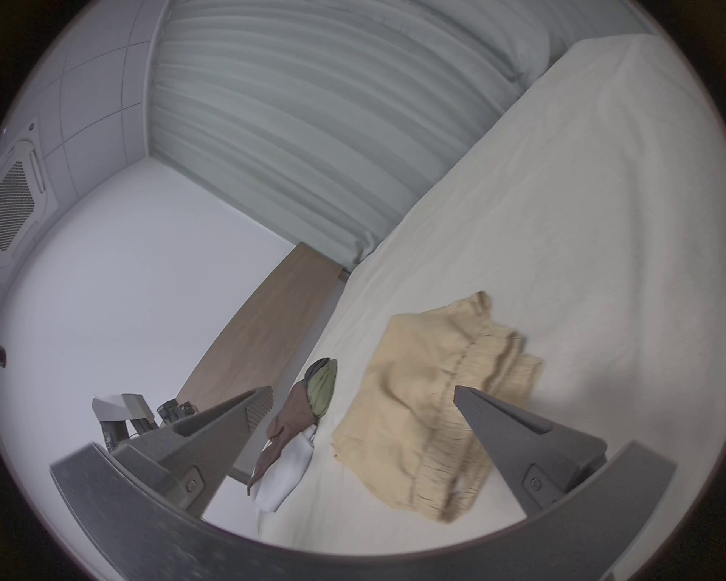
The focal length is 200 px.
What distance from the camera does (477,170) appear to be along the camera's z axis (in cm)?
47.9

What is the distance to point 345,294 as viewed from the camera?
1192 millimetres

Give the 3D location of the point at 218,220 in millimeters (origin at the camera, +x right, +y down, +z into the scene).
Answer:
(-1108, -546, 1255)

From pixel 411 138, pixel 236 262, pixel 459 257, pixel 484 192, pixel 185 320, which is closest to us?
pixel 459 257

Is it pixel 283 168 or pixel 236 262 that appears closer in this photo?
pixel 283 168

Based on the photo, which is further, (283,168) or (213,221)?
(213,221)

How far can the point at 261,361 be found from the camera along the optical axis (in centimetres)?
93.1

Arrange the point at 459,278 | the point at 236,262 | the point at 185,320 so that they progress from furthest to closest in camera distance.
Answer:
the point at 236,262 → the point at 185,320 → the point at 459,278

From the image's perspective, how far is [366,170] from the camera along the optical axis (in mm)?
954

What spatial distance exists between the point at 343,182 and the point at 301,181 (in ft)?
0.903

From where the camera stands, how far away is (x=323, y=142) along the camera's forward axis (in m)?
0.889

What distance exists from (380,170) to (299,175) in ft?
1.650

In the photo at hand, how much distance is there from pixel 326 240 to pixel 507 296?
4.215 ft

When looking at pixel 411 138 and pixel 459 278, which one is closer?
pixel 459 278

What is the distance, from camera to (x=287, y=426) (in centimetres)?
45.3

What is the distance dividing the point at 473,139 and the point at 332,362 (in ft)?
3.616

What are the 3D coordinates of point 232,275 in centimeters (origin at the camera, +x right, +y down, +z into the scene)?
(-84.3, -9.9, 113.3)

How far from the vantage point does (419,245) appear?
56.1 centimetres

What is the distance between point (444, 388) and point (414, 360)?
71 millimetres

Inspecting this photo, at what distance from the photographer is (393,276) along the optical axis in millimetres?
607

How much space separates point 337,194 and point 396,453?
1228 mm

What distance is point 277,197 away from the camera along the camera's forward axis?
1.203 m

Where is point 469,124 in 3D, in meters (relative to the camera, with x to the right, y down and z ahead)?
(0.481, -0.752, 0.648)
